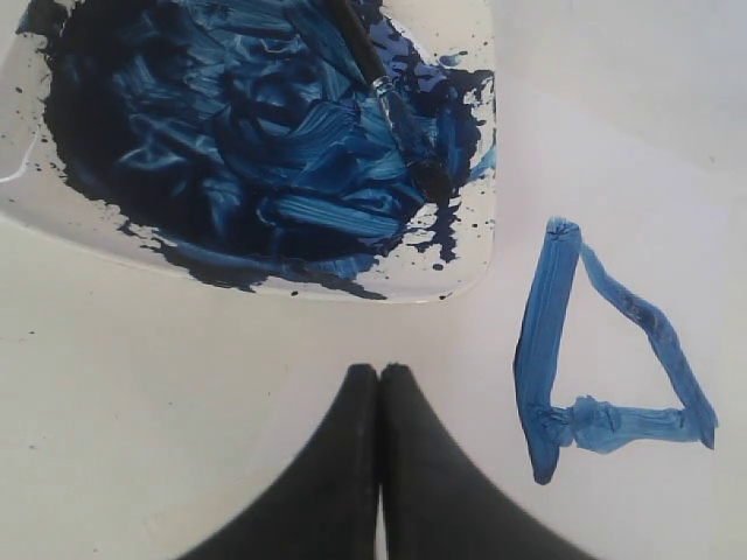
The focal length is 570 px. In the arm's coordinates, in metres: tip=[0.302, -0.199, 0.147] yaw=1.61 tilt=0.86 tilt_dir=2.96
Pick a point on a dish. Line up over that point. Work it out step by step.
Dish: at (467, 240)
Going straight down, the gripper lands at: (295, 478)
Error right in the image: about 0.076 m
Error up in the image: about 0.110 m
Image right, in the arm's axes = (cos(yaw), sin(yaw)) = (cos(1.61), sin(1.61)) = (-0.039, 0.999)
Image up, in the arm's axes = (-sin(yaw), cos(yaw)) = (-0.999, -0.039)
Move = error right * image right + error up * image up = 0.076 * (-0.039, 0.999) + 0.110 * (-0.999, -0.039) = (-0.113, 0.072) m
New position = tip + move = (0.302, -0.199) + (-0.113, 0.072) = (0.189, -0.127) m
Length of the move = sqrt((-0.113)^2 + 0.072^2) = 0.134 m
Lined up already (within 0.02 m)? 0.134 >= 0.02, so no
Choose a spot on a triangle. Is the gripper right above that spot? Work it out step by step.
Triangle: at (543, 338)
Going straight down, the gripper lands at: (295, 478)
Error right in the image: about 0.123 m
Error up in the image: about 0.069 m
Image right, in the arm's axes = (cos(yaw), sin(yaw)) = (cos(1.61), sin(1.61)) = (-0.039, 0.999)
Image up, in the arm's axes = (-sin(yaw), cos(yaw)) = (-0.999, -0.039)
Move = error right * image right + error up * image up = 0.123 * (-0.039, 0.999) + 0.069 * (-0.999, -0.039) = (-0.074, 0.120) m
New position = tip + move = (0.302, -0.199) + (-0.074, 0.120) = (0.228, -0.079) m
Length of the move = sqrt((-0.074)^2 + 0.120^2) = 0.141 m
Lined up (within 0.02 m)? 0.141 >= 0.02, so no
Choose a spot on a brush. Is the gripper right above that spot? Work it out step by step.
Brush: at (374, 69)
Going straight down, the gripper lands at: (295, 478)
Error right in the image: about 0.028 m
Error up in the image: about 0.214 m
Image right, in the arm's axes = (cos(yaw), sin(yaw)) = (cos(1.61), sin(1.61)) = (-0.039, 0.999)
Image up, in the arm's axes = (-sin(yaw), cos(yaw)) = (-0.999, -0.039)
Move = error right * image right + error up * image up = 0.028 * (-0.039, 0.999) + 0.214 * (-0.999, -0.039) = (-0.215, 0.020) m
New position = tip + move = (0.302, -0.199) + (-0.215, 0.020) = (0.087, -0.179) m
Length of the move = sqrt((-0.215)^2 + 0.020^2) = 0.216 m
Lined up (within 0.02 m)? 0.216 >= 0.02, so no
